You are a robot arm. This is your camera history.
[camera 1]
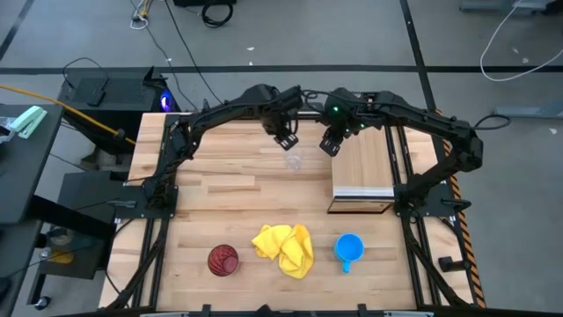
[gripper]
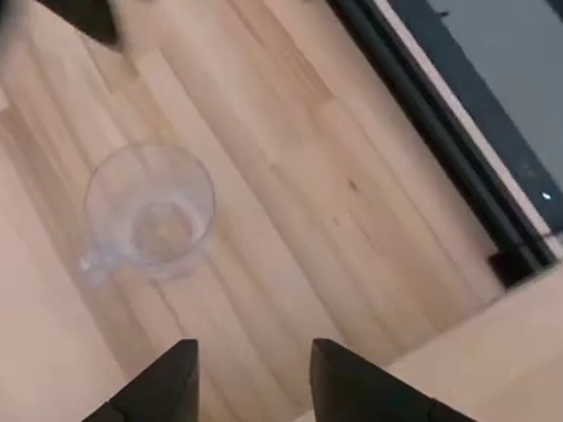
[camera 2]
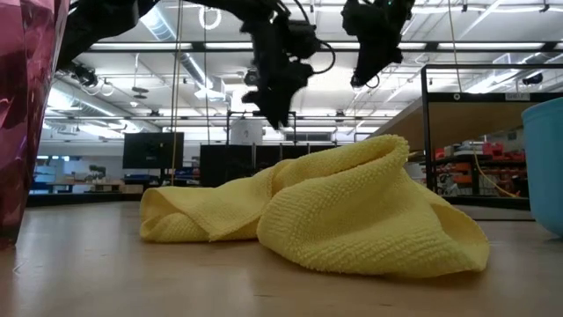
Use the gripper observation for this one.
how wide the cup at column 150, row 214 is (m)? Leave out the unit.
0.094
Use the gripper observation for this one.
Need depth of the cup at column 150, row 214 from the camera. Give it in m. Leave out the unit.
0.356
